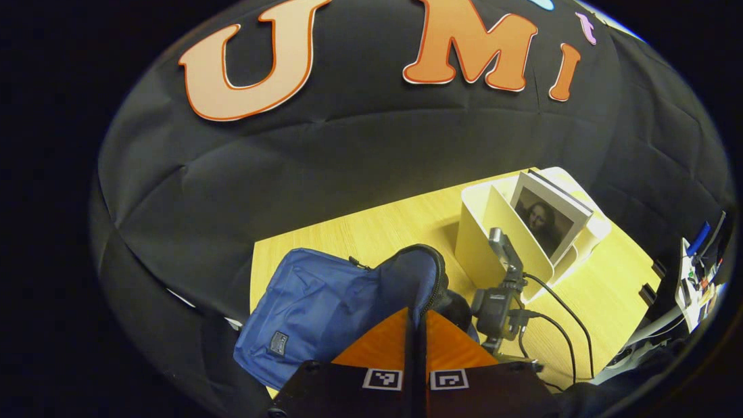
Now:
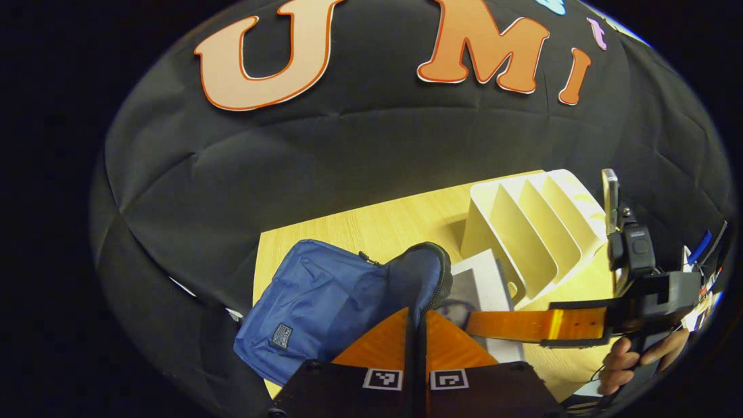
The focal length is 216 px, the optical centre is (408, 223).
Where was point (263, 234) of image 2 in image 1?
[256, 244]
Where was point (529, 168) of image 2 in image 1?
[521, 166]
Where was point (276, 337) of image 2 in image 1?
[273, 344]
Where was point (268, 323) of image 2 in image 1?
[264, 331]
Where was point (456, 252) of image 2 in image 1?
[450, 254]
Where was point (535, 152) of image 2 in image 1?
[527, 150]
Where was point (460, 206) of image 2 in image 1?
[453, 208]
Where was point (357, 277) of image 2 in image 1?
[348, 282]
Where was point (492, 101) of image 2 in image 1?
[481, 100]
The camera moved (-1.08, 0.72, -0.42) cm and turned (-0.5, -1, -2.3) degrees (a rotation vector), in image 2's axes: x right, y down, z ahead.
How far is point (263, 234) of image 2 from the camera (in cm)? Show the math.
In image 1: (256, 244)
Lens distortion: too large to triangulate
Depth ≈ 57.5 cm
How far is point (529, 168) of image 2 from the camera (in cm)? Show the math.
In image 1: (521, 166)
Lens distortion: too large to triangulate
Depth ≈ 74.9 cm
